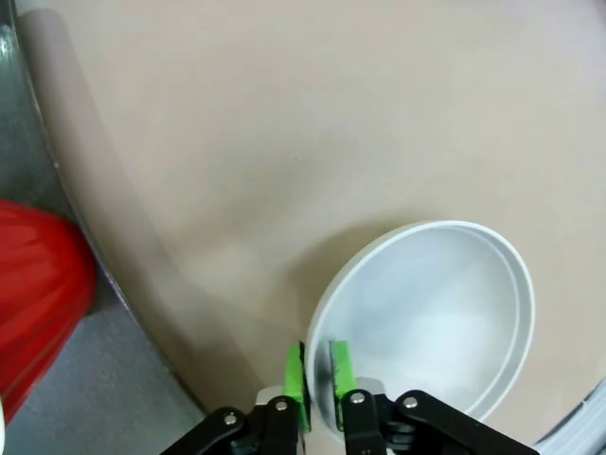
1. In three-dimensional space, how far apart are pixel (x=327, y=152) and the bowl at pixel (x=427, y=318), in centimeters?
9.4cm.
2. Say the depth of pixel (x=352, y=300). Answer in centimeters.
14.8cm.
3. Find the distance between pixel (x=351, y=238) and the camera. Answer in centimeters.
15.9cm.
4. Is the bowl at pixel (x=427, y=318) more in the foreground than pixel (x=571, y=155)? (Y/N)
Y.
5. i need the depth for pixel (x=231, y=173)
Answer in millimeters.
144mm.
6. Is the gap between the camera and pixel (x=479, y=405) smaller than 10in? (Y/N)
Y.
